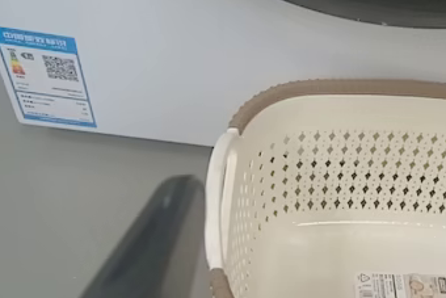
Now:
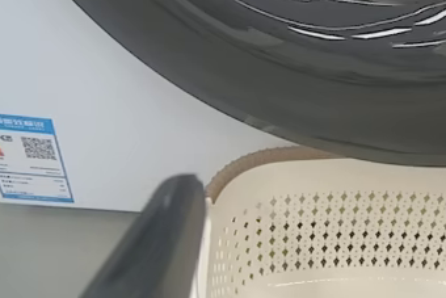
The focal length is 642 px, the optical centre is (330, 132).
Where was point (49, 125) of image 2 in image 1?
[71, 44]
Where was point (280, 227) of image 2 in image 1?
[307, 164]
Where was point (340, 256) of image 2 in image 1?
[368, 198]
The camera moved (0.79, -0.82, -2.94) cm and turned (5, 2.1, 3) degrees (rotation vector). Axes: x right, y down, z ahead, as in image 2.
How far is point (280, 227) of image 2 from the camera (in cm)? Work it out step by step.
Match in image 1: (307, 164)
Lens distortion: small
Without the rotation = (307, 164) rotated by (-5, -2.1, -3) degrees = (286, 222)
Parallax in x = 286 - 280 = 6 px, too small to triangulate
Depth by eye ≈ 57.2 cm
